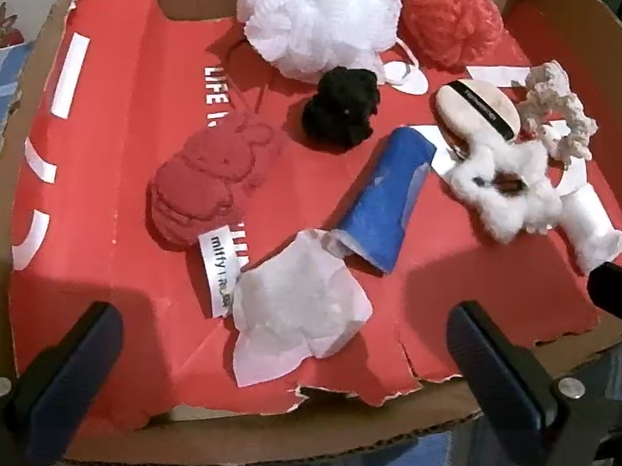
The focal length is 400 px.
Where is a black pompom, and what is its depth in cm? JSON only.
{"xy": [342, 108], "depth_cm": 17.8}
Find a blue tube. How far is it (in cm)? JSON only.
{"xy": [385, 196], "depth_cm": 16.8}
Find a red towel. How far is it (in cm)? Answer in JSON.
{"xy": [198, 183], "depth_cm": 15.8}
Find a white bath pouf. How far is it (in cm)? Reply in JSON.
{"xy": [324, 10], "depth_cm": 18.8}
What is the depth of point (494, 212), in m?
0.17
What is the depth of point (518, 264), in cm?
17.2
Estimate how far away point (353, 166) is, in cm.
19.8
